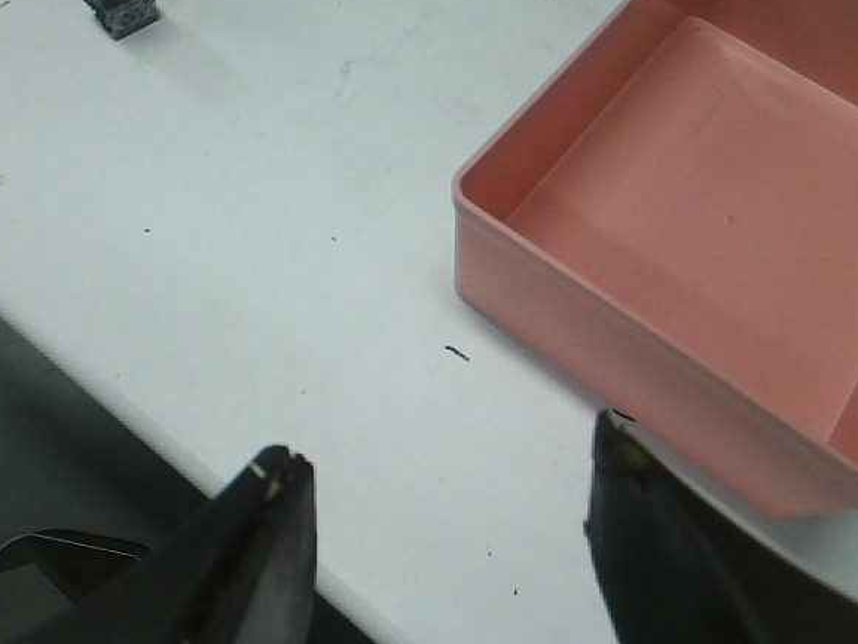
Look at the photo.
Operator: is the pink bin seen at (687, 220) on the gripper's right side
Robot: Yes.
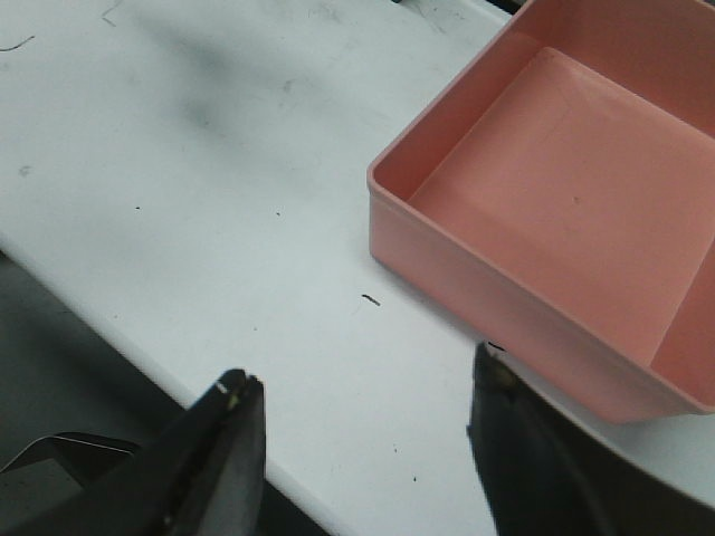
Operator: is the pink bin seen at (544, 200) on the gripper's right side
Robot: Yes.
